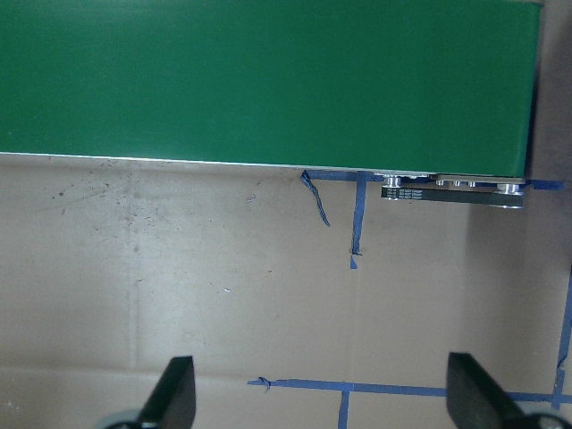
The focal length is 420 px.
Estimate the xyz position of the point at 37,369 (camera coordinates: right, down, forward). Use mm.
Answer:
(-294, 183, 487)

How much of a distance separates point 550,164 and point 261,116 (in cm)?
30.9

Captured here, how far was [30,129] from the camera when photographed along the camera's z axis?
0.382 metres

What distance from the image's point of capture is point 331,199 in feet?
1.479

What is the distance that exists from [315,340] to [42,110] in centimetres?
36.2

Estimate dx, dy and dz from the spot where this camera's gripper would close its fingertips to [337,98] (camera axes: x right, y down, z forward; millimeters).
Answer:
(32, -161, 210)

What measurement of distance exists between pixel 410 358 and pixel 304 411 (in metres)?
0.137

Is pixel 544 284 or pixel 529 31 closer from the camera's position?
pixel 529 31

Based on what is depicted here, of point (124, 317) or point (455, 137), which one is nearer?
point (455, 137)

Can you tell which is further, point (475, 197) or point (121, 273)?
point (121, 273)

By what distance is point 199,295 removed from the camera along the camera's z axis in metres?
0.469

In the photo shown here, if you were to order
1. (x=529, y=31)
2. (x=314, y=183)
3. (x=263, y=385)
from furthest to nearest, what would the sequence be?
(x=263, y=385), (x=314, y=183), (x=529, y=31)

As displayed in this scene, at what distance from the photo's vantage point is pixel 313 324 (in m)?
0.468

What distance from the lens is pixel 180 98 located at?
37.4cm

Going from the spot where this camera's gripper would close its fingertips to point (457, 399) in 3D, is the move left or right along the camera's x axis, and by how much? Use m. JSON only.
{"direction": "right", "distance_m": 0.044}

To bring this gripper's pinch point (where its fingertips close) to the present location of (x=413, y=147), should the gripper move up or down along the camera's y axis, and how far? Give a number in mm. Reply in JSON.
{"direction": "up", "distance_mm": 118}

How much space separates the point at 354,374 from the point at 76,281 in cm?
33.4

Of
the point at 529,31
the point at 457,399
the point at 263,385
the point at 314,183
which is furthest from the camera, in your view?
the point at 263,385

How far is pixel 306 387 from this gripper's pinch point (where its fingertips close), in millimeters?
348

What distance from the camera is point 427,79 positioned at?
1.199 feet

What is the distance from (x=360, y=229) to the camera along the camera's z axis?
0.454m

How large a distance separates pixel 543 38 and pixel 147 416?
1.612 ft

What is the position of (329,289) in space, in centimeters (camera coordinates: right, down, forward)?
(4.6, 8.3, 46.3)

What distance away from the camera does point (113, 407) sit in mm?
490

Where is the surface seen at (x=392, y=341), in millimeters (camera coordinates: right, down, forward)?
(118, 143, 467)

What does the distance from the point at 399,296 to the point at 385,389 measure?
0.110 m

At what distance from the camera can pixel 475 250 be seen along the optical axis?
452mm
